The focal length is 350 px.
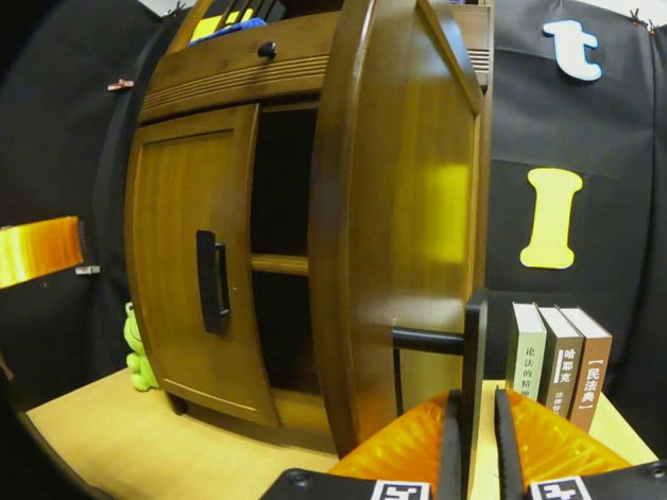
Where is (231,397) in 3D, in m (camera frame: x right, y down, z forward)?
(-0.188, 0.258, 0.492)

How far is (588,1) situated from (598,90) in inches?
20.94

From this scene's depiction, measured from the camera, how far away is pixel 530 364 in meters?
0.412

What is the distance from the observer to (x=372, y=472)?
3.20 inches

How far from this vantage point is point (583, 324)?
1.292 feet

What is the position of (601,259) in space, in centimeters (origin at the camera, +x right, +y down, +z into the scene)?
(76.5, 4.0, 76.2)

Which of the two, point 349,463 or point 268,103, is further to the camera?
point 268,103

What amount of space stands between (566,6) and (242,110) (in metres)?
1.184

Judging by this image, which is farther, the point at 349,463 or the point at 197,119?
the point at 197,119

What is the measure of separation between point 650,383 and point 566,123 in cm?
96.1

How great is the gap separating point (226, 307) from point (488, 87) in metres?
0.443

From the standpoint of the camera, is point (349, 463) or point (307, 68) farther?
point (307, 68)

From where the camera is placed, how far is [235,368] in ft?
1.551

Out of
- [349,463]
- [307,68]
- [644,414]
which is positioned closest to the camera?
[349,463]

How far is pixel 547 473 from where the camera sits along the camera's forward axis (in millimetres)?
59

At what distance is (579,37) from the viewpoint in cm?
67.3

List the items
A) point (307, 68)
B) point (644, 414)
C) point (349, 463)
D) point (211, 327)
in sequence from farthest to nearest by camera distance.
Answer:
point (644, 414) → point (211, 327) → point (307, 68) → point (349, 463)

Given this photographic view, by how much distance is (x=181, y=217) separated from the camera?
1.532ft

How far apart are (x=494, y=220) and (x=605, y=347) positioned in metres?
0.590

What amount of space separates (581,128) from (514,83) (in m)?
0.256

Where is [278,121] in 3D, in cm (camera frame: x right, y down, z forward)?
(-9.0, -19.8, 45.3)

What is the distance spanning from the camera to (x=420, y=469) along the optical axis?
0.079 m

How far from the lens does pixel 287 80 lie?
0.389 metres
